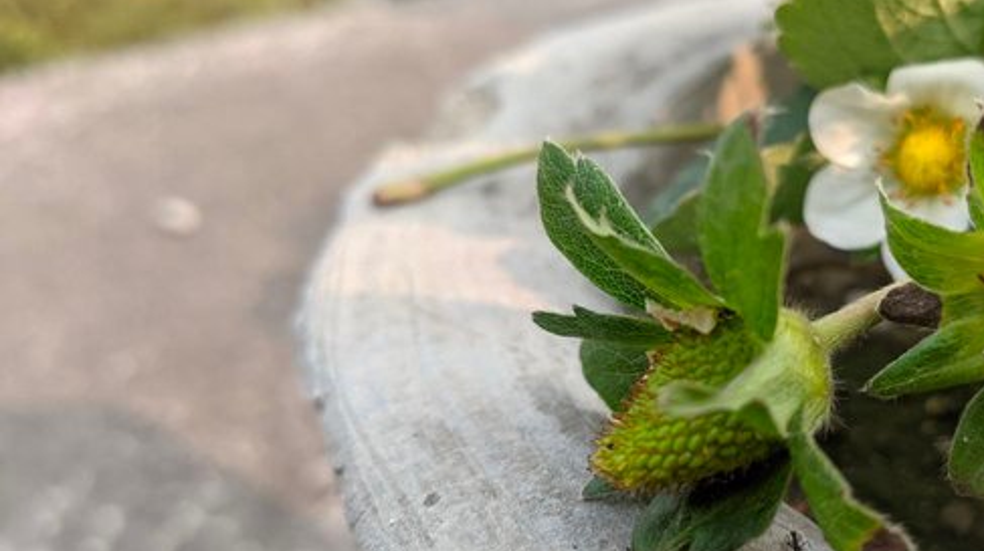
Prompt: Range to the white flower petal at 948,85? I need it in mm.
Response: The range from the camera to the white flower petal at 948,85 is 184 millimetres.

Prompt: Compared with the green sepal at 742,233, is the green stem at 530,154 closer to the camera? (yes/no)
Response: no

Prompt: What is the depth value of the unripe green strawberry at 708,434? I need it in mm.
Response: In this image, the depth of the unripe green strawberry at 708,434 is roughly 151 millimetres.

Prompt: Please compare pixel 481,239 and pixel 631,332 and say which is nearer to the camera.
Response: Comparing pixel 481,239 and pixel 631,332, the smaller distance from the camera belongs to pixel 631,332.

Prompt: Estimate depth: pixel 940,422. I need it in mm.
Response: Relative to the camera, pixel 940,422 sits at a depth of 190 millimetres.

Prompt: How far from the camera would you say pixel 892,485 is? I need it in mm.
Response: The distance between the camera and pixel 892,485 comes out to 184 millimetres.

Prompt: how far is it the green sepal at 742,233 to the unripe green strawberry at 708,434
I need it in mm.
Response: The segment joining the green sepal at 742,233 and the unripe green strawberry at 708,434 has a length of 16 millimetres.

